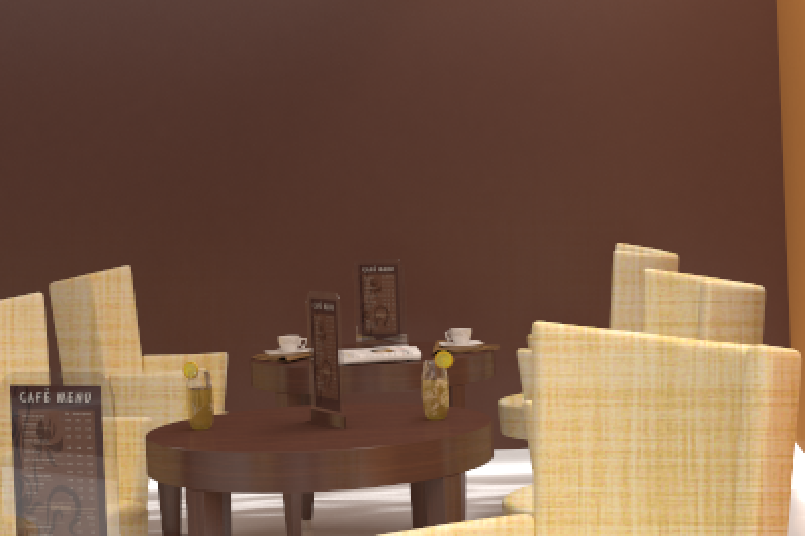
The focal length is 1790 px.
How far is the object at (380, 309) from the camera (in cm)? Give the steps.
Endpoints: (381, 263), (380, 345)
Real size ≈ 29.5 cm
Size in pixels = √((381 − 380)² + (345 − 263)²) = 82 px
Depth = focal length × real size / size in pixels = 1790 × 29.5 / 82 = 644.0 cm
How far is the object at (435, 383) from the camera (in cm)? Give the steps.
Endpoints: (438, 346), (433, 420)
Real size ≈ 18.7 cm
Size in pixels = √((438 − 433)² + (420 − 346)²) = 74 px
Depth = focal length × real size / size in pixels = 1790 × 18.7 / 74 = 452.3 cm
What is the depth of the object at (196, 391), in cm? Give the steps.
Endpoints: (196, 362), (202, 430)
Real size ≈ 17.4 cm
Size in pixels = √((202 − 196)² + (430 − 362)²) = 68 px
Depth = focal length × real size / size in pixels = 1790 × 17.4 / 68 = 458.0 cm
